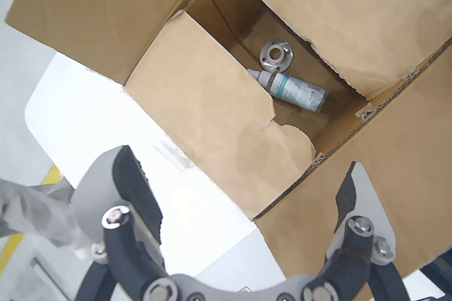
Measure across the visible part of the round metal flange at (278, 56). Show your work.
True size ≈ 5.7 cm
Edges: (260, 56), (292, 56)
Apparent size = 292 − 260 = 32 px
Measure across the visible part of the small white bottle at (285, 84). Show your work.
True size ≈ 3.8 cm
Edges: (280, 99), (289, 76)
Apparent size = √((289 − 280)² + (99 − 76)²) = 25 px
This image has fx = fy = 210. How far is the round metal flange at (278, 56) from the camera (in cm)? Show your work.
Depth = focal length × true size / apparent size = 210 × 5.7 / 32 = 37.4 cm
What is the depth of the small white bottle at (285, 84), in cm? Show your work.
Depth = focal length × true size / apparent size = 210 × 3.8 / 25 = 31.9 cm
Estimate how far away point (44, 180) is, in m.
1.300
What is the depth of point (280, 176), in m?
0.238
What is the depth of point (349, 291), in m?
0.064
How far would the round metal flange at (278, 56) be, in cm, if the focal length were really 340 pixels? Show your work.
Depth = focal length × true size / apparent size = 340 × 5.7 / 32 = 60.6 cm
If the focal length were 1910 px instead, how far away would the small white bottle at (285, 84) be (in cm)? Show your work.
Depth = focal length × true size / apparent size = 1910 × 3.8 / 25 = 290.3 cm
